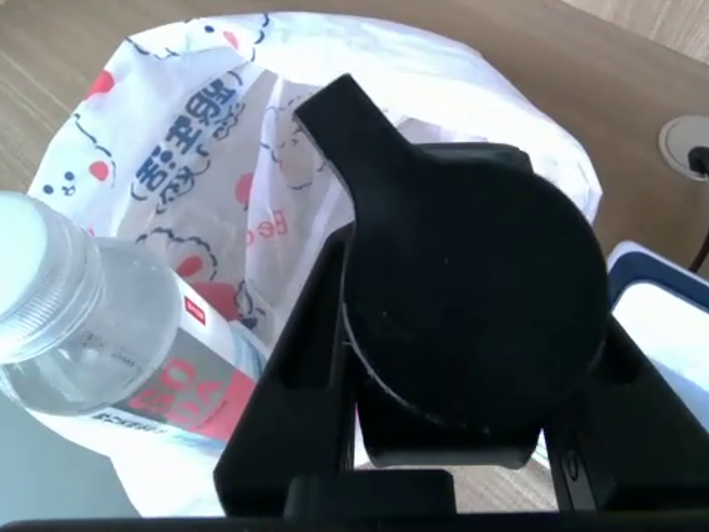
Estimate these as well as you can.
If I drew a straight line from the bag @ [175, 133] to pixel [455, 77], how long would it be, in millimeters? roughly 197 mm
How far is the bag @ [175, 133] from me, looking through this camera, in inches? roughly 13.6 in
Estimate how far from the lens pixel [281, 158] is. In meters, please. roughly 0.343 m
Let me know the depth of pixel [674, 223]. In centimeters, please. roughly 31.0 cm
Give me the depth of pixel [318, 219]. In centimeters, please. roughly 34.0 cm
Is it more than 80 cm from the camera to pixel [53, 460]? no
